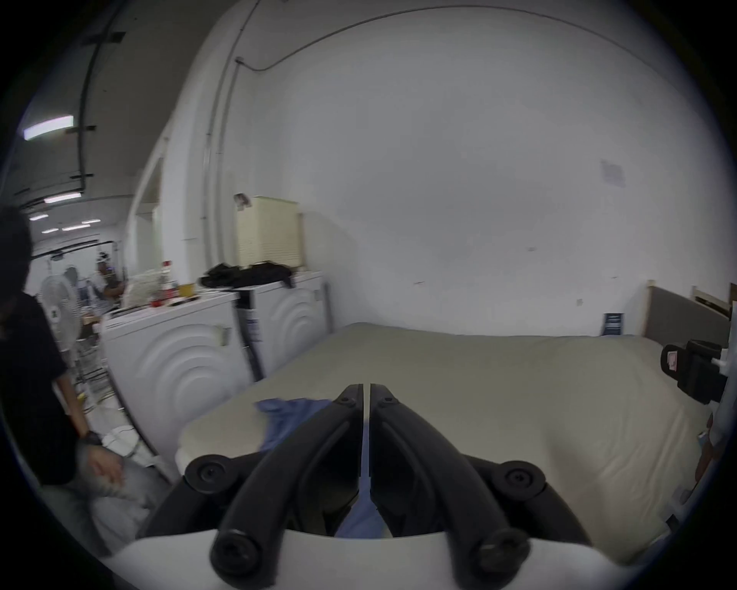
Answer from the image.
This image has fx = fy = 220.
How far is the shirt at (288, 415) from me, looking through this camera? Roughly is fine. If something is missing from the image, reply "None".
55 centimeters, roughly.

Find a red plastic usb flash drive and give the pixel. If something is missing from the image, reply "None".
None

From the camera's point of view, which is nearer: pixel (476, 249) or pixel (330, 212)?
That's pixel (476, 249).

